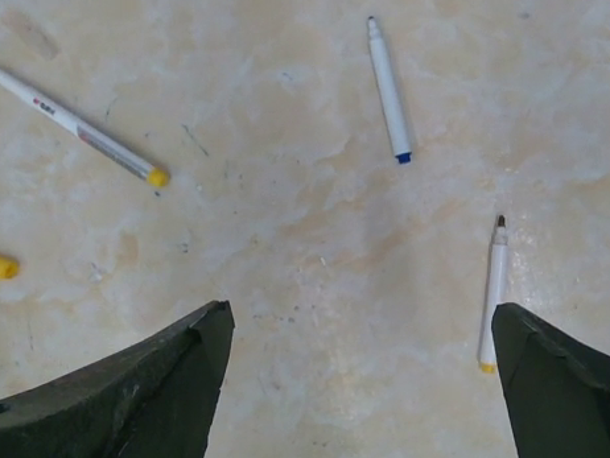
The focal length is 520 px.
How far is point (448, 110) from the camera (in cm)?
29.4
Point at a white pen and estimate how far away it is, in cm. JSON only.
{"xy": [392, 108], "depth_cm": 28.9}
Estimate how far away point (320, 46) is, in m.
0.298
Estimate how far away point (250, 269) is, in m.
0.303
